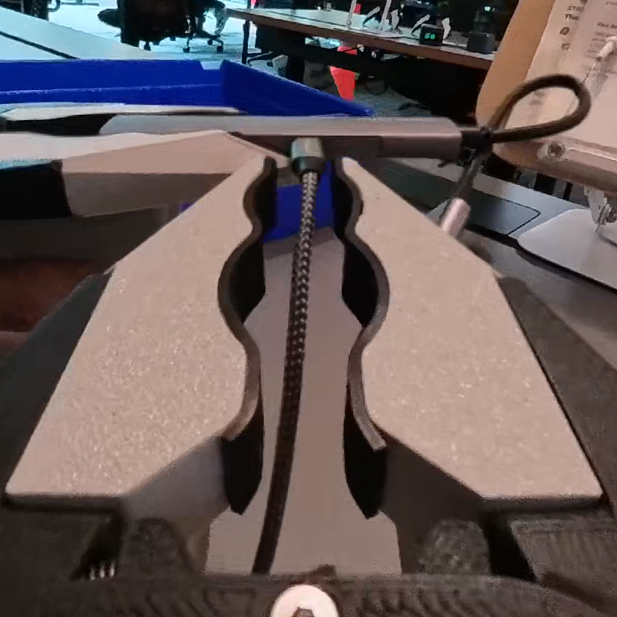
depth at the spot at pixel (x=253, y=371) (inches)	3.2
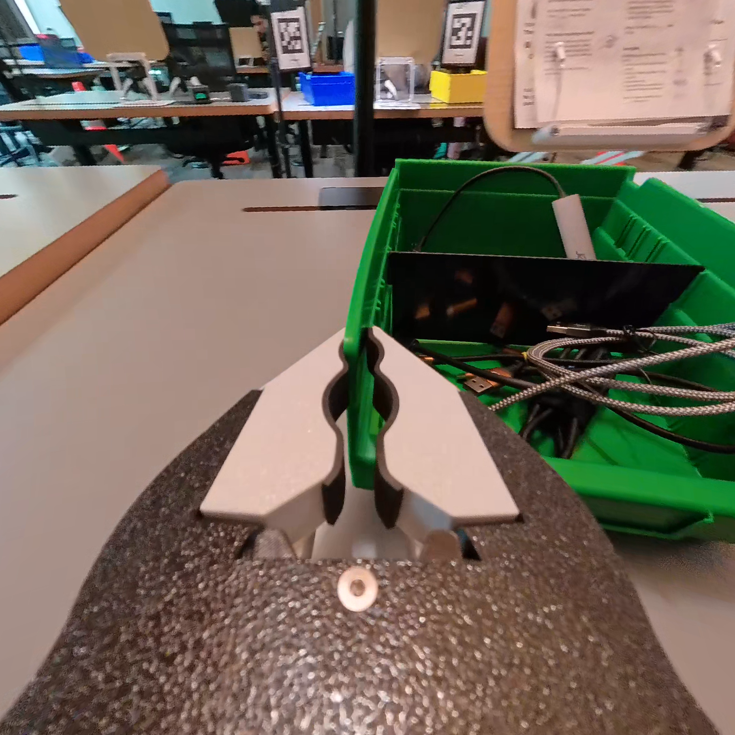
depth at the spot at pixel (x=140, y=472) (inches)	7.4
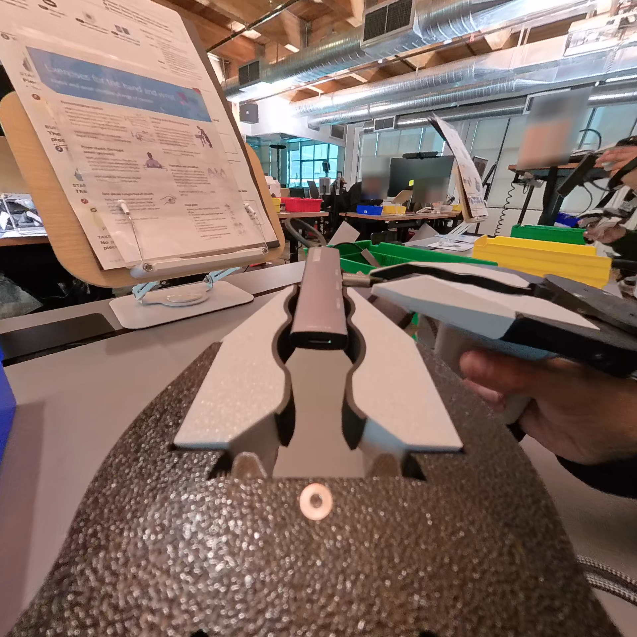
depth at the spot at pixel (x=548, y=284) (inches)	6.5
